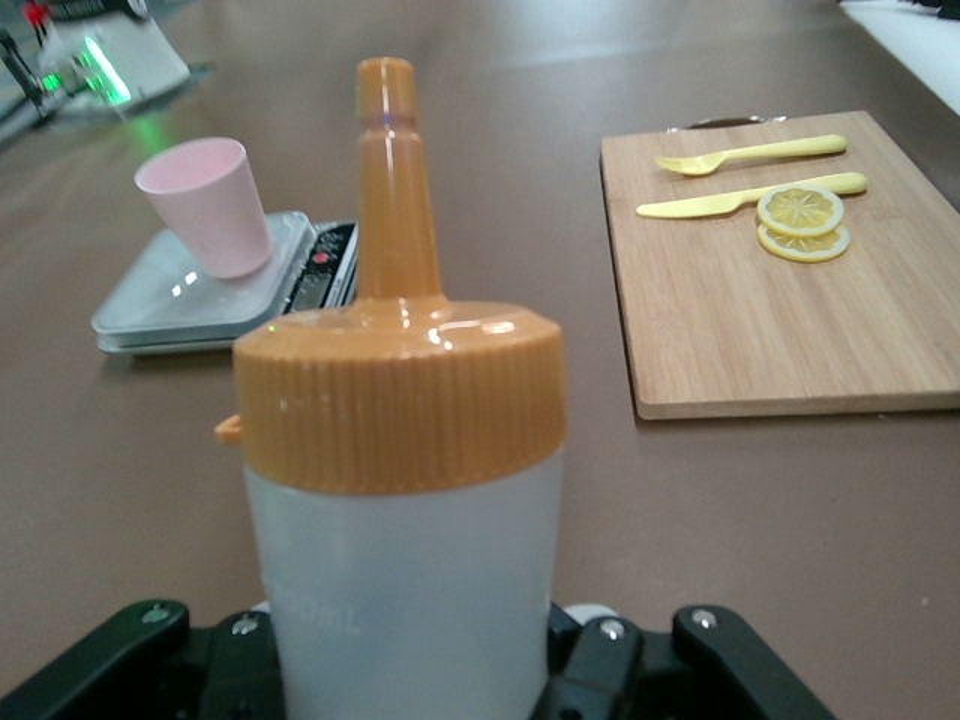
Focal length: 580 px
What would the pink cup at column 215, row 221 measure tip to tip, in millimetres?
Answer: 103 mm
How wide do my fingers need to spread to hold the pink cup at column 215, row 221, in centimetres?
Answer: 6.5 cm
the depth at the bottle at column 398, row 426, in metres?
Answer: 0.069 m
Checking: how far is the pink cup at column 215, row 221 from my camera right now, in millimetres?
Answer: 402 mm
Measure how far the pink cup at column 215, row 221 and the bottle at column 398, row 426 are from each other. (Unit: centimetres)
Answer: 39.1 cm
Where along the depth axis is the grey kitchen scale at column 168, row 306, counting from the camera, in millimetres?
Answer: 438 mm
